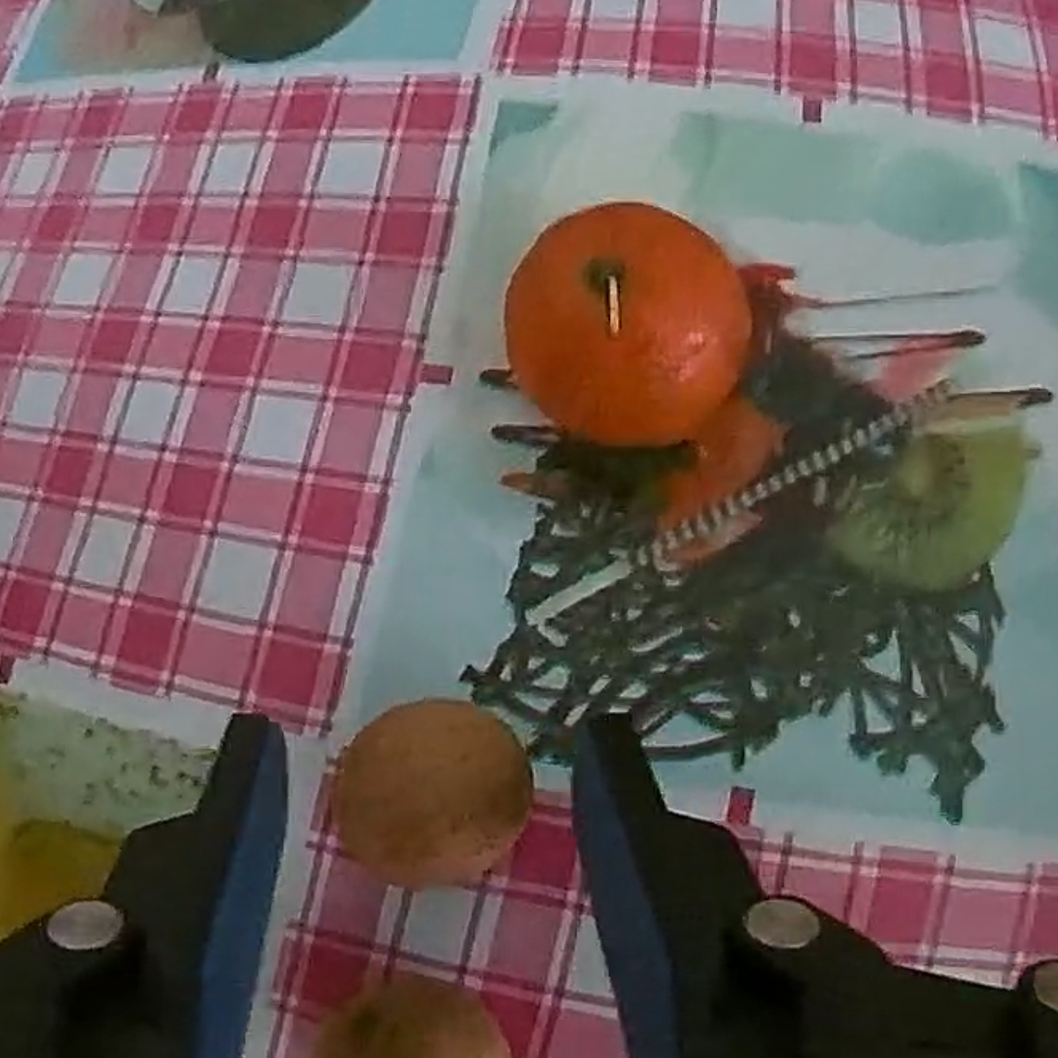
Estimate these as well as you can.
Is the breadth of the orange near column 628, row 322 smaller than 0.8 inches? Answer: no
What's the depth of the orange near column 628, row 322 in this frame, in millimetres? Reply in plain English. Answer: The estimated depth of the orange near column 628, row 322 from the camera is 127 millimetres.
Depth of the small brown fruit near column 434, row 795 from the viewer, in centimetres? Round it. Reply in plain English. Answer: The small brown fruit near column 434, row 795 appears at a camera distance of 11 centimetres.
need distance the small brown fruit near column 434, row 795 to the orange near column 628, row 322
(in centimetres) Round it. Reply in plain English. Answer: The segment joining the small brown fruit near column 434, row 795 and the orange near column 628, row 322 has a length of 7 centimetres.
